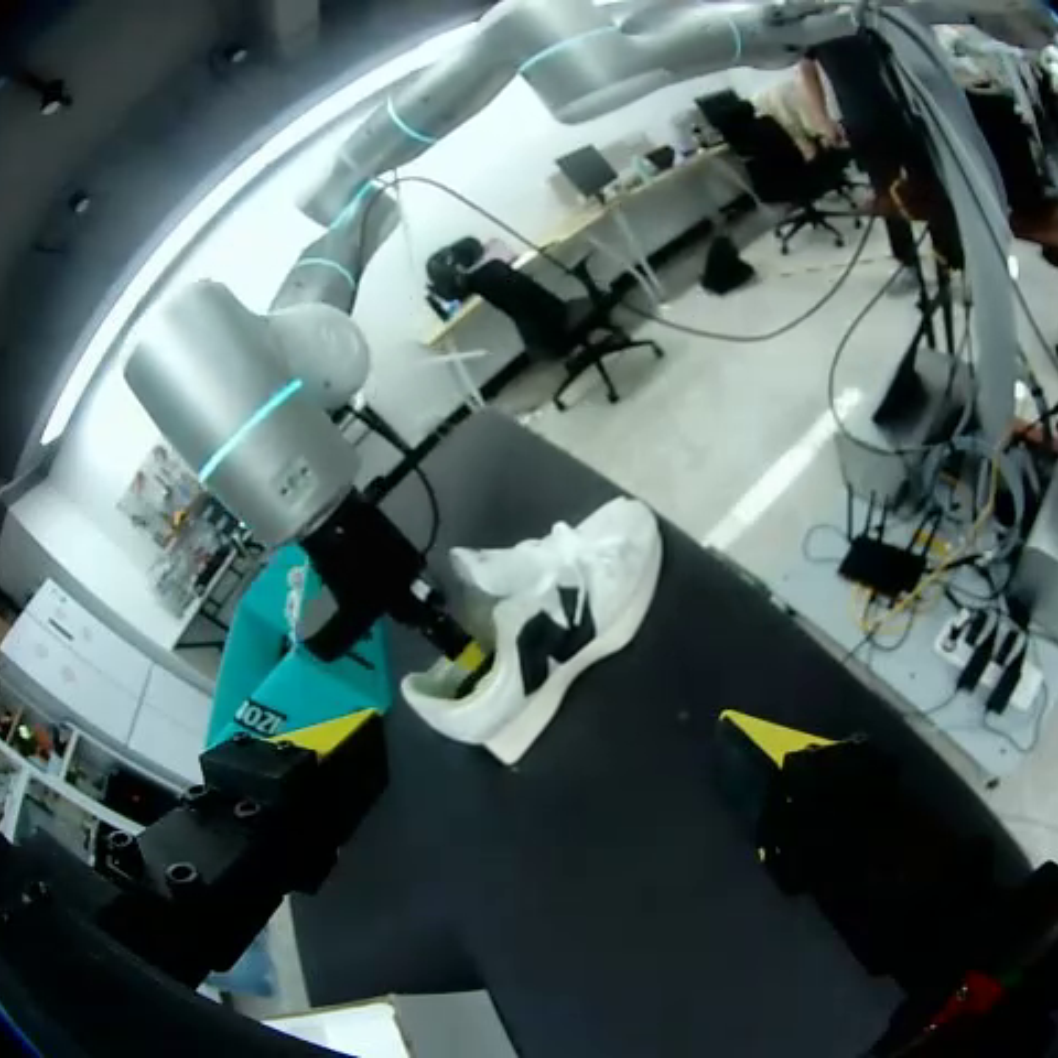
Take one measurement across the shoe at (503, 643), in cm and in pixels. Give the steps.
Physical size ≈ 28.3 cm
Edge pixels: (428, 723), (637, 502)
Size in pixels = sqrt((637 - 428)^2 + (723 - 502)^2) = 304 px
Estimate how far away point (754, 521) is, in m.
1.355
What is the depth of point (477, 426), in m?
1.007
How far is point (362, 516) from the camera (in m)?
0.304
